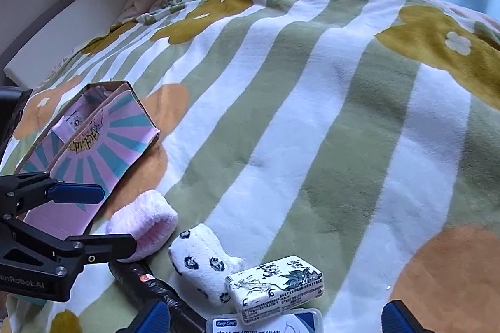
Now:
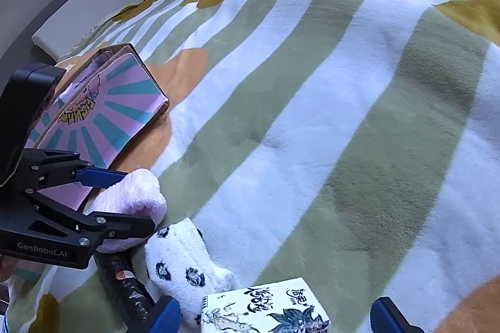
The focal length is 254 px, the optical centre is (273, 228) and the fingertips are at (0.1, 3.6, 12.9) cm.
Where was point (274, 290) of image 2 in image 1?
[278, 264]
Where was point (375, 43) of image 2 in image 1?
[329, 76]
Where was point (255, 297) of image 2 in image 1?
[266, 269]
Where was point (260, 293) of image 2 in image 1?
[268, 267]
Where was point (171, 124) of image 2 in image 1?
[165, 152]
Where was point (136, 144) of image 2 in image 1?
[135, 170]
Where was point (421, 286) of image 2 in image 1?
[381, 249]
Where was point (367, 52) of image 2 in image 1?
[323, 84]
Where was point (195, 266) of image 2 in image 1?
[215, 256]
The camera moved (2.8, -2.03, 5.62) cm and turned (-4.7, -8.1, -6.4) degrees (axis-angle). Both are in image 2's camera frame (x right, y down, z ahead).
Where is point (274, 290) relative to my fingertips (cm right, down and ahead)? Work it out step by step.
Same point in image 1: (278, 264)
Lens distortion: small
Without the rotation = (278, 264) rotated by (4.7, 8.1, 6.4) degrees = (311, 246)
Disparity in y = 246 - 290 = -44 px
Pixels from centre = 246 - 228 = 18 px
Depth = (focal length · move down - pixels from centre · move ahead) / disparity = (254 · (-2.03) - 18 · 5.62) / (-44) = (-515.62 - 101.16) / (-44) = -616.78 / (-44) = 14.0 cm
Right of the camera = (x - centre x) · depth / focal length = (274 - 273) · 14.0 / 254 = 0.1 cm
Down from the camera = (y - centre y) · depth / focal length = (290 - 228) · 14.0 / 254 = 3.4 cm
Offset = (right, down, depth) - fingertips = (0.1, 3.4, 14.0) - (0.1, 3.6, 12.9) = (0.0, -0.2, 1.1) cm
Is that point where the fingertips would close? maybe
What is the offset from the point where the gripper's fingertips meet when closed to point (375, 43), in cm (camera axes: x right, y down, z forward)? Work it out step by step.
Same point in image 1: (329, 76)
Lens distortion: too large to triangulate
Depth ≈ 16.9 cm
Right of the camera ≈ 9.3 cm
Down from the camera ≈ -16.7 cm
Offset = (right, down, depth) - fingertips = (9.3, -16.7, 16.9) - (0.1, 3.6, 12.9) = (9.2, -20.3, 4.0) cm
Is that point where the fingertips would close? no
